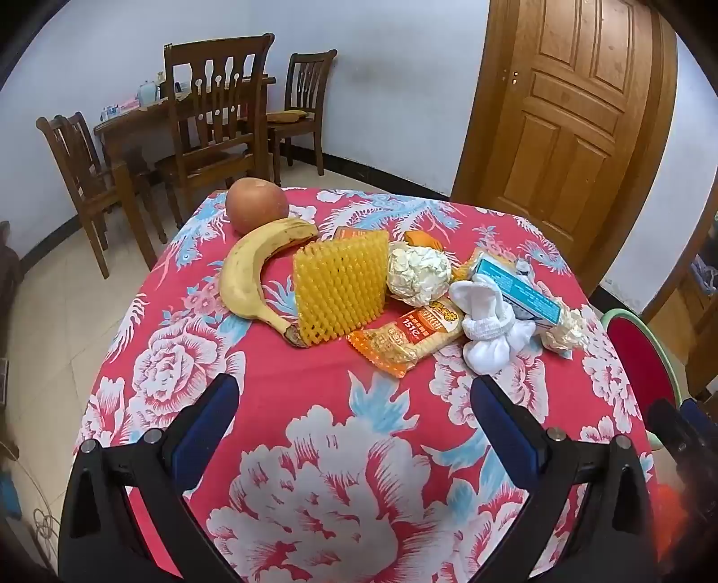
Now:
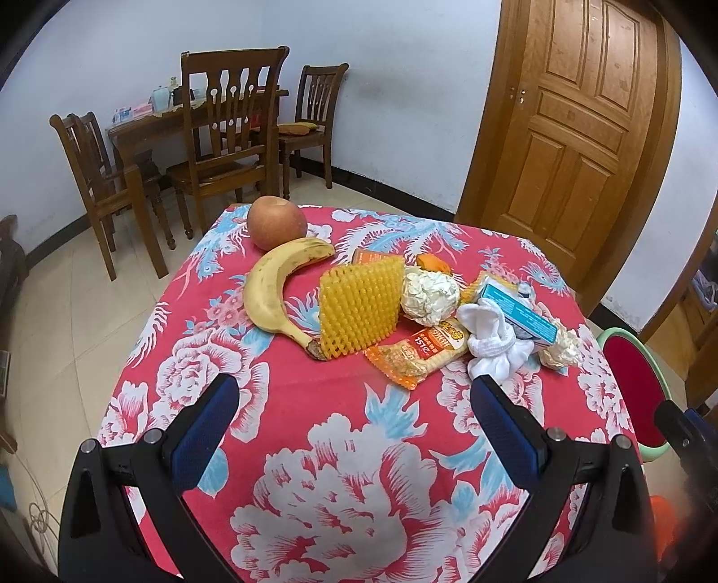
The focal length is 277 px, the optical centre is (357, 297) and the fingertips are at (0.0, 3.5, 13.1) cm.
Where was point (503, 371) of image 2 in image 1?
[502, 355]
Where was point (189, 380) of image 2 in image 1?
[164, 373]
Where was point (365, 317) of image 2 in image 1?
[347, 298]
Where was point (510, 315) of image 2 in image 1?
[508, 293]
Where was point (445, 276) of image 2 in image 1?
[435, 252]
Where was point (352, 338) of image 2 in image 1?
[334, 322]
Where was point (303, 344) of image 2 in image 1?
[280, 330]
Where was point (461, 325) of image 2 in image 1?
[455, 305]
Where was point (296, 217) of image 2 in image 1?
[276, 197]
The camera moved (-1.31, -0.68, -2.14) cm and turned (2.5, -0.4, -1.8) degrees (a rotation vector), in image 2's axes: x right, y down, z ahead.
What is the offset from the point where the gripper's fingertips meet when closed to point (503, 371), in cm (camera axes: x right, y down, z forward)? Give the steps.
Same point in image 1: (502, 355)
Lens distortion: too large to triangulate
Estimated depth ≈ 21.3 cm
Right of the camera ≈ 12.9 cm
Down from the camera ≈ 6.5 cm
Offset = (right, down, depth) - fingertips = (12.9, 6.5, 21.3) - (0.0, 3.5, 13.1) = (12.9, 3.0, 8.2) cm
Would the fingertips close on that exact spot? no
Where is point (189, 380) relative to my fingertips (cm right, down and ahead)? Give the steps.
Same point in image 1: (164, 373)
Lens distortion: too large to triangulate
Estimated depth ≈ 19.9 cm
Right of the camera ≈ -14.5 cm
Down from the camera ≈ 7.1 cm
Offset = (right, down, depth) - fingertips = (-14.5, 7.1, 19.9) - (0.0, 3.5, 13.1) = (-14.5, 3.6, 6.8) cm
Would the fingertips close on that exact spot? no
